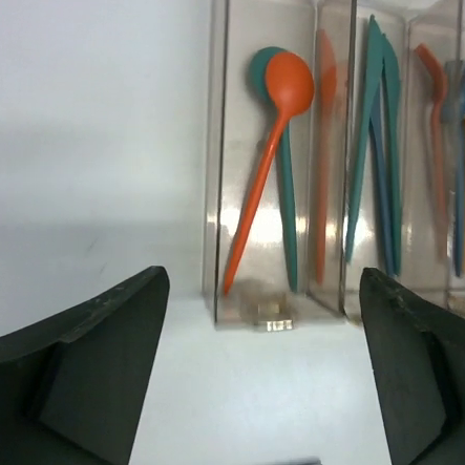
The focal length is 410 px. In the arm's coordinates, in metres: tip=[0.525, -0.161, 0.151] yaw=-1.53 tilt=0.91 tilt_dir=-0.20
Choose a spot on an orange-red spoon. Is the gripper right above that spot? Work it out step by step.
Orange-red spoon: at (290, 83)
Where the gripper would land: (210, 252)
Gap right in the image ≈ 0.052 m
Gap up in the image ≈ 0.114 m
Image right, in the arm's axes = (cos(yaw), sin(yaw)) = (cos(-1.53), sin(-1.53)) = (0.041, -0.999)
Image up, in the arm's axes = (-sin(yaw), cos(yaw)) = (0.999, 0.041)
Move = gap right × image right + gap up × image up = 0.052 × (0.041, -0.999) + 0.114 × (0.999, 0.041) = (0.116, -0.047) m
New position = tip + move = (0.525, -0.161) + (0.116, -0.047) = (0.641, -0.208) m
Length of the move = √(0.116² + (-0.047)²) = 0.125 m
Lined up (within 0.02 m)? 0.125 ≥ 0.02, so no
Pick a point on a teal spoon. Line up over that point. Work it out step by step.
Teal spoon: at (261, 57)
Where the gripper would land: (210, 252)
Gap right in the image ≈ 0.034 m
Gap up in the image ≈ 0.134 m
Image right, in the arm's axes = (cos(yaw), sin(yaw)) = (cos(-1.53), sin(-1.53)) = (0.041, -0.999)
Image up, in the arm's axes = (-sin(yaw), cos(yaw)) = (0.999, 0.041)
Move = gap right × image right + gap up × image up = 0.034 × (0.041, -0.999) + 0.134 × (0.999, 0.041) = (0.135, -0.028) m
New position = tip + move = (0.525, -0.161) + (0.135, -0.028) = (0.660, -0.189) m
Length of the move = √(0.135² + (-0.028)²) = 0.138 m
Lined up before moving (within 0.02 m)? 0.138 ≥ 0.02, so no
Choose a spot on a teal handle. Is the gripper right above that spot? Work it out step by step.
Teal handle: at (288, 208)
Where the gripper would land: (210, 252)
Gap right in the image ≈ 0.057 m
Gap up in the image ≈ 0.031 m
Image right, in the arm's axes = (cos(yaw), sin(yaw)) = (cos(-1.53), sin(-1.53)) = (0.041, -0.999)
Image up, in the arm's axes = (-sin(yaw), cos(yaw)) = (0.999, 0.041)
Move = gap right × image right + gap up × image up = 0.057 × (0.041, -0.999) + 0.031 × (0.999, 0.041) = (0.033, -0.056) m
New position = tip + move = (0.525, -0.161) + (0.033, -0.056) = (0.558, -0.217) m
Length of the move = √(0.033² + (-0.056)²) = 0.065 m
Lined up (within 0.02 m)? 0.065 ≥ 0.02, so no
